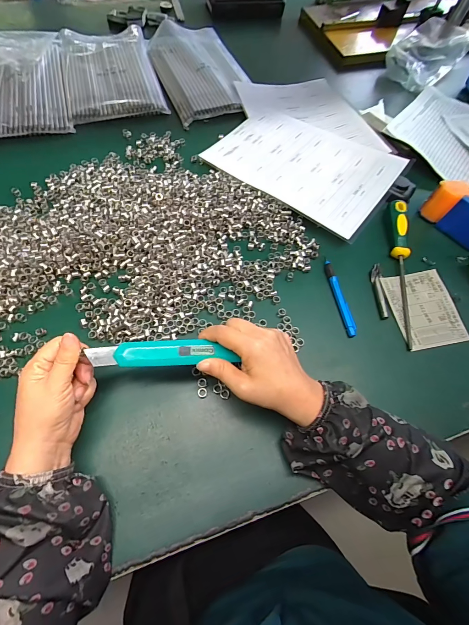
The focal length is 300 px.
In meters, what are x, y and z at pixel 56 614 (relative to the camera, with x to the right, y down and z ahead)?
(-0.140, 0.236, 0.236)

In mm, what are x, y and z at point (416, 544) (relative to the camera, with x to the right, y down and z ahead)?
(157, 201, 265)

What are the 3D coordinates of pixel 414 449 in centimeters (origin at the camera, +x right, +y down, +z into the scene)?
(16.4, 12.5, 27.8)

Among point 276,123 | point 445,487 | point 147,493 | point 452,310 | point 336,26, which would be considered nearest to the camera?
point 445,487

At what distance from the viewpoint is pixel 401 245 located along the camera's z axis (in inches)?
18.21

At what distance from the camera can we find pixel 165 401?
34.8 centimetres

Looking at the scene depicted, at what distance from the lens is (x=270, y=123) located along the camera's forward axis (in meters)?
0.579

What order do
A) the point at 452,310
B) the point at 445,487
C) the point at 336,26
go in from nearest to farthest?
the point at 445,487, the point at 452,310, the point at 336,26

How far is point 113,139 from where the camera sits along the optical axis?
21.36 inches

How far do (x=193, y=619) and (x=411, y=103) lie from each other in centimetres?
99.8

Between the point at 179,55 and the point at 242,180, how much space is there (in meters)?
0.416

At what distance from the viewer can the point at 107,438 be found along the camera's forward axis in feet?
1.057

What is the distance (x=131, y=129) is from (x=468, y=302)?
65.2cm

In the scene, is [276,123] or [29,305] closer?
[29,305]

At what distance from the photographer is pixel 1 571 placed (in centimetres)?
22.2

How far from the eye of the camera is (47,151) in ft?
1.730

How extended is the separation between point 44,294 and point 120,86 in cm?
48.6

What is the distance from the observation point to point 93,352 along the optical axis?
28.9 centimetres

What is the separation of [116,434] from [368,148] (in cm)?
60.7

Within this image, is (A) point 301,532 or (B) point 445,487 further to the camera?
(A) point 301,532

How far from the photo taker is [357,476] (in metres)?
0.291

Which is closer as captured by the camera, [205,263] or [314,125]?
[205,263]

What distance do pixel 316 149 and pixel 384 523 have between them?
55.9cm
